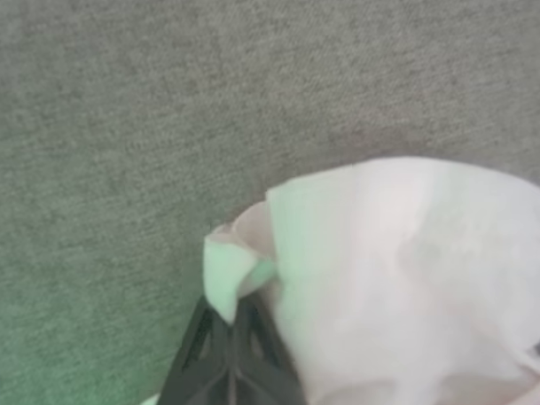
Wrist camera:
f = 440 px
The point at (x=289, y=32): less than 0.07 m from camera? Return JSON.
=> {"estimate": false}
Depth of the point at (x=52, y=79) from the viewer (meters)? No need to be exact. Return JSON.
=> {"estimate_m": 0.09}
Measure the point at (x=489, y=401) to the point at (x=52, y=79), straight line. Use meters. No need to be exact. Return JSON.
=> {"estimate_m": 0.12}
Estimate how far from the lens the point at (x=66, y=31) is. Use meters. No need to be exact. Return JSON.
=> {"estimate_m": 0.09}
